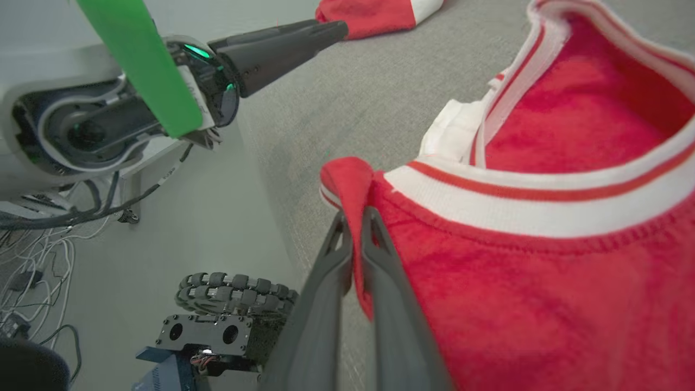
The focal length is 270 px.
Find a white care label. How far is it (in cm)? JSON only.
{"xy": [208, 123], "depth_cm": 15.2}
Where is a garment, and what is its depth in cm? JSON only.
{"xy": [382, 17], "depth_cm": 29.4}
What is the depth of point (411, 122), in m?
0.207
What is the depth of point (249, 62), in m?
0.157
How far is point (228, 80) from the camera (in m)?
0.155
